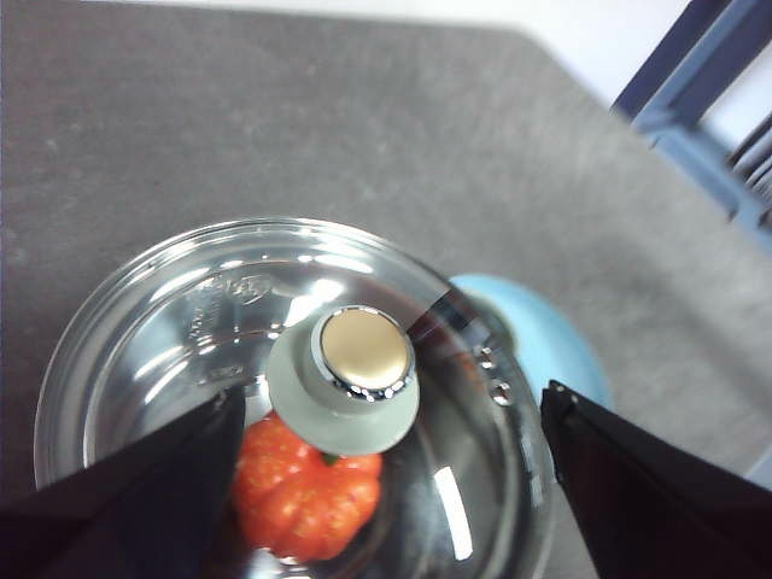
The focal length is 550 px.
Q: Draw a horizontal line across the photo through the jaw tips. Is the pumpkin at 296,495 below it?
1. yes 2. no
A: 1
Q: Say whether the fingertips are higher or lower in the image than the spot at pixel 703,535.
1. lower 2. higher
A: 2
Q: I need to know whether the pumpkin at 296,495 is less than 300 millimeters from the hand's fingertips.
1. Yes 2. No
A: 1
